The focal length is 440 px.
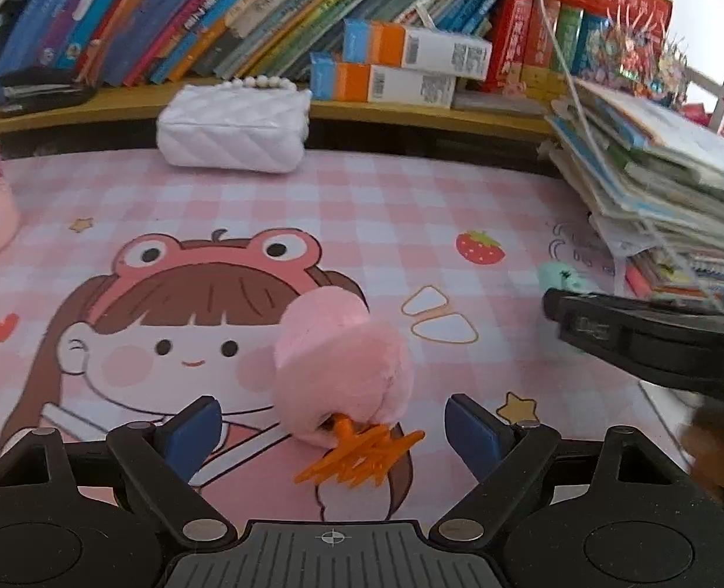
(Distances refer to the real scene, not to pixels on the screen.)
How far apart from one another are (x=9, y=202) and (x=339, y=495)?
317 mm

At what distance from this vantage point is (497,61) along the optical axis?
0.416 meters

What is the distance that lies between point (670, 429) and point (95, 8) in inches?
24.69

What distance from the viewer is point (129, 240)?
0.895 ft

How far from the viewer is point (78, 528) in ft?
0.168

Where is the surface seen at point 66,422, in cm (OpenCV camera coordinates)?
(-14.3, 6.3, 17.1)

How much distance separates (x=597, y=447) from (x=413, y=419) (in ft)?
0.406

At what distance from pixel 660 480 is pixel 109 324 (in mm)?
255

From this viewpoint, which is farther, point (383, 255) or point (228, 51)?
point (228, 51)

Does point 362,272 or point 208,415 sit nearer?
point 208,415

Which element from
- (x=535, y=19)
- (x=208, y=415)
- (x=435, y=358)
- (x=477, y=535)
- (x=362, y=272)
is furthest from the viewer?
(x=535, y=19)

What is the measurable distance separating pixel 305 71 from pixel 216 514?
44.3 centimetres

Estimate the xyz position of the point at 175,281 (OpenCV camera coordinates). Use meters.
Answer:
(-0.114, -0.008, 0.250)

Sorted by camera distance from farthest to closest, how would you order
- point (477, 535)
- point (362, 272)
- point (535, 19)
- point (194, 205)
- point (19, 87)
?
point (535, 19) > point (19, 87) > point (194, 205) > point (362, 272) > point (477, 535)

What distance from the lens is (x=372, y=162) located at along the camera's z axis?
388 millimetres

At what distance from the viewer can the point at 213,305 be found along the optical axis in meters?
0.241

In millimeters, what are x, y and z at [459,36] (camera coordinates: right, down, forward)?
(99, -250, 367)

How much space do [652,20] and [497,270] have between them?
1.430 ft

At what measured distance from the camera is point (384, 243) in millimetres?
301

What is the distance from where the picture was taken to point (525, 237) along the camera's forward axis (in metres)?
0.329

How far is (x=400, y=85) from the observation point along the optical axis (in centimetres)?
39.2

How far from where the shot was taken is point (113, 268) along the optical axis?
252 mm

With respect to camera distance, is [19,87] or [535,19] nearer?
[19,87]
